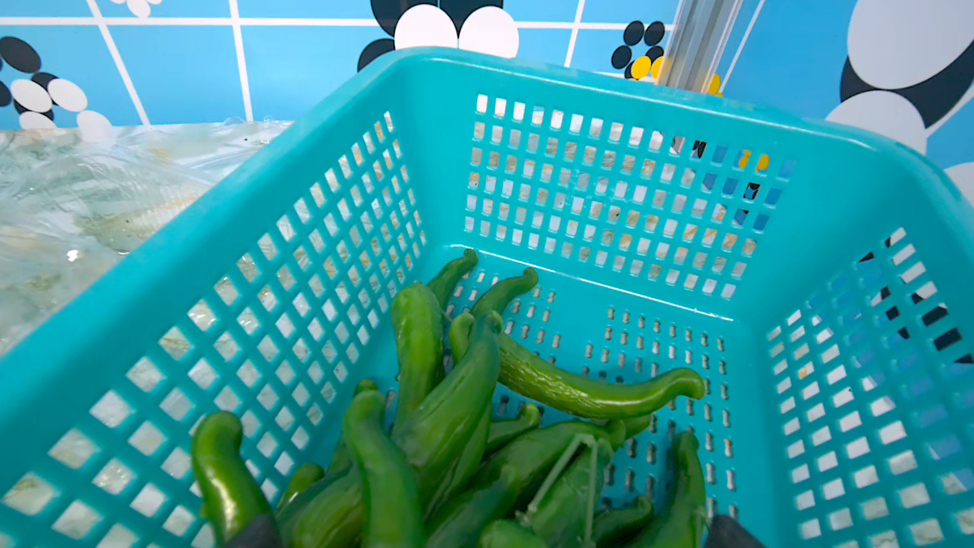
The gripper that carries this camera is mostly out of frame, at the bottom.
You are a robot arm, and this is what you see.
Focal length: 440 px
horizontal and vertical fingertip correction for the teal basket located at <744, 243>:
146 mm to the right, then 2 mm up
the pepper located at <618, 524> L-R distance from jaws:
52 mm to the right
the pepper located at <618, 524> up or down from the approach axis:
down
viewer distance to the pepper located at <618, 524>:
162 mm
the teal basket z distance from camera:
242 mm
